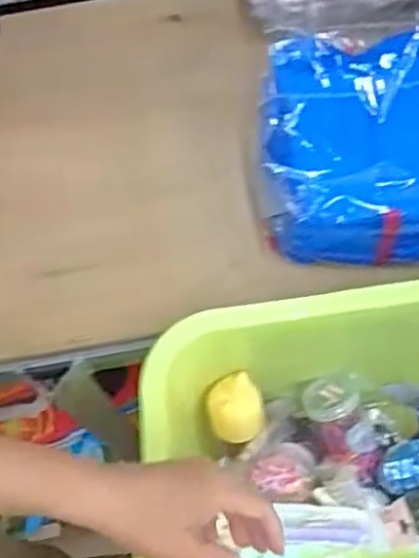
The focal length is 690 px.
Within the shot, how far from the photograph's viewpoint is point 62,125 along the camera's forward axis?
70.2 centimetres

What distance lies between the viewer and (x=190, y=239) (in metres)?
0.638

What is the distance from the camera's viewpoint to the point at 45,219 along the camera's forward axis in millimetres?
659

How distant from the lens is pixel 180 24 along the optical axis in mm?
732

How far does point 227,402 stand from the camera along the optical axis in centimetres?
62.1

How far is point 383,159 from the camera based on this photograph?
56.6 cm

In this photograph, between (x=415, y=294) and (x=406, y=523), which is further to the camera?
(x=406, y=523)

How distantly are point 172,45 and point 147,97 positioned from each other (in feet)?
0.215

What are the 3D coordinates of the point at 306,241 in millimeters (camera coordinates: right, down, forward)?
(82, -31, 570)

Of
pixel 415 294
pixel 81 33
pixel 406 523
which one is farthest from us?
pixel 81 33

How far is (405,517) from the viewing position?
0.604 meters

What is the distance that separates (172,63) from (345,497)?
46.0 cm

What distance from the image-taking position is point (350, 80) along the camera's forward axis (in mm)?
595

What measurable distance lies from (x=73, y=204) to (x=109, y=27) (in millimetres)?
207

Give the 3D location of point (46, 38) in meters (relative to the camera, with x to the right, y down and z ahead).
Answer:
(-0.169, -0.253, 0.754)

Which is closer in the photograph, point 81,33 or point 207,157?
point 207,157

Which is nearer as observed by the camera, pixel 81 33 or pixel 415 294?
pixel 415 294

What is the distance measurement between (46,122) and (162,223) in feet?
0.542

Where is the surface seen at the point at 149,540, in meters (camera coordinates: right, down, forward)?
(-0.035, 0.159, 0.414)

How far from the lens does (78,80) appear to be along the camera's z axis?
0.721 metres

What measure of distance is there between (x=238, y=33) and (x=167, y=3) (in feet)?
0.298

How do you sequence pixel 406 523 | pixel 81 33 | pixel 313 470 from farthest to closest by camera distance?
pixel 81 33 → pixel 313 470 → pixel 406 523

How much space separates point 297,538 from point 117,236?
0.317 m
